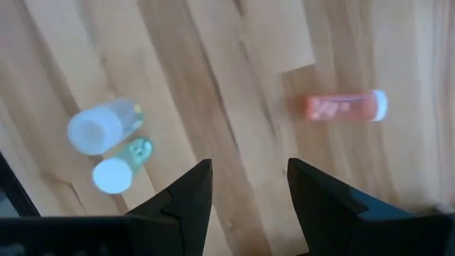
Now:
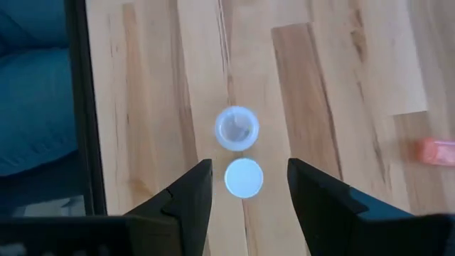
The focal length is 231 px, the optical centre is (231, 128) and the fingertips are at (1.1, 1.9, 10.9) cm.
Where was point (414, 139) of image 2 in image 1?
[301, 95]
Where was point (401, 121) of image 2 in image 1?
[288, 78]
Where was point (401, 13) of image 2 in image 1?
out of view
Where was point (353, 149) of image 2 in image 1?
[243, 114]
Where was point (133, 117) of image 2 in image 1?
[18, 116]
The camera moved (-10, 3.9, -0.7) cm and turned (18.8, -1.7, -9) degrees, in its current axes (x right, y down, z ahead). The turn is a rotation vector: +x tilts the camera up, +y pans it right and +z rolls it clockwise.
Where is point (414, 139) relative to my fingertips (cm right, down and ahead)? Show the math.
Same point in image 1: (301, 95)
Lens distortion: small
With the camera's turn undone = (301, 95) rotated by (-18.8, 1.7, 9) degrees = (308, 184)
Shift in x = 308 − 414 = -106 px
Pixels from centre = 308 − 231 = 77 px
Depth = (focal length × move right − pixels from centre × move ahead) / shift = (231 × (-10) − 77 × (-0.7)) / (-106) = (-2310 − (-53.9)) / (-106) = -2256.1 / (-106) = 21.3 cm
Right of the camera = (x − centre x) × depth / focal length = (414 − 231) × 21.3 / 231 = 16.9 cm
Down from the camera = (y − centre y) × depth / focal length = (139 − 128) × 21.3 / 231 = 1.0 cm
From the fingertips = (right, down, depth) − fingertips = (16.9, 1.0, 21.3) − (1.1, 1.9, 10.9) = (15.8, -0.9, 10.4) cm
If I closed now, would that point be between the fingertips? no
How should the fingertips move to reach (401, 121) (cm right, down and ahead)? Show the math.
Same point in image 1: (288, 78)
Lens distortion: small
With the camera's turn undone = (288, 78) rotated by (-18.8, 1.7, 9) degrees = (296, 164)
Shift in x = 296 − 401 = -105 px
Pixels from centre = 296 − 231 = 65 px
Depth = (focal length × move right − pixels from centre × move ahead) / shift = (231 × (-10) − 65 × (-0.7)) / (-105) = (-2310 − (-45.5)) / (-105) = -2264.5 / (-105) = 21.6 cm
Right of the camera ≈ 16.1 cm
Down from the camera ≈ -0.7 cm
From the fingertips = (right, down, depth) − fingertips = (16.1, -0.7, 21.6) − (1.1, 1.9, 10.9) = (15.0, -2.6, 10.7) cm
If I closed now, would that point be between the fingertips? no
